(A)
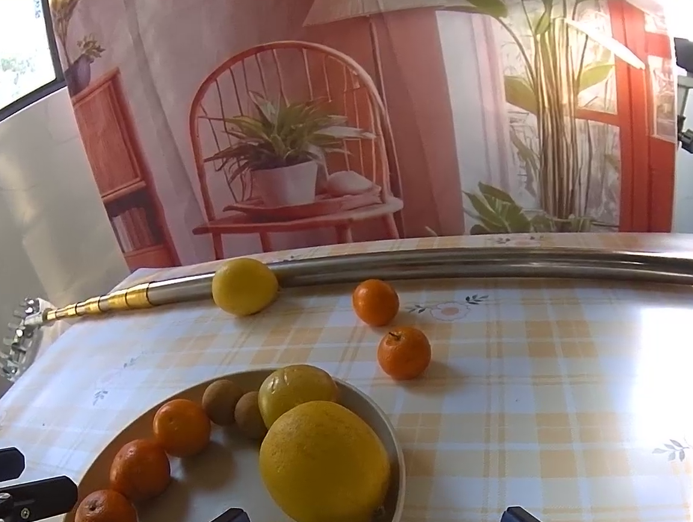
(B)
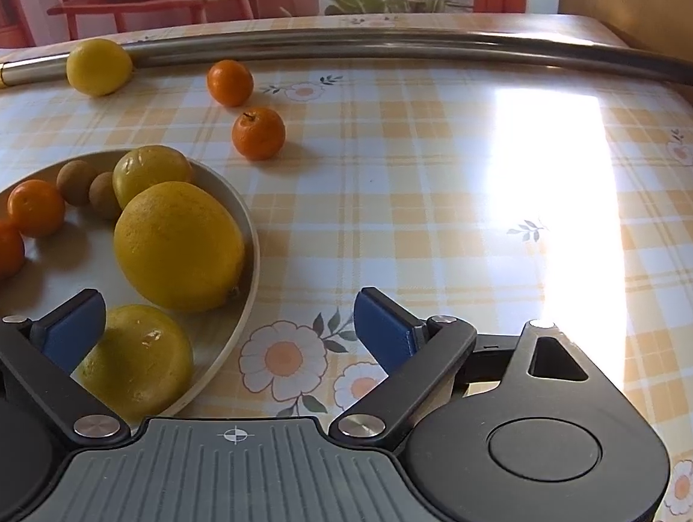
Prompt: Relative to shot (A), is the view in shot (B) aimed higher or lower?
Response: lower

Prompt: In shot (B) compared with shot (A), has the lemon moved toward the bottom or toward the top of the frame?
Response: toward the top

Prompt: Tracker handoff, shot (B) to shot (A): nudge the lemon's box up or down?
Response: down

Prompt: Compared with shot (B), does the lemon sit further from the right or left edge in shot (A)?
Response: left

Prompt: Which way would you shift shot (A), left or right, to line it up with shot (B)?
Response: left

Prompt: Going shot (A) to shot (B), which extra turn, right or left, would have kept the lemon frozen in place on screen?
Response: left

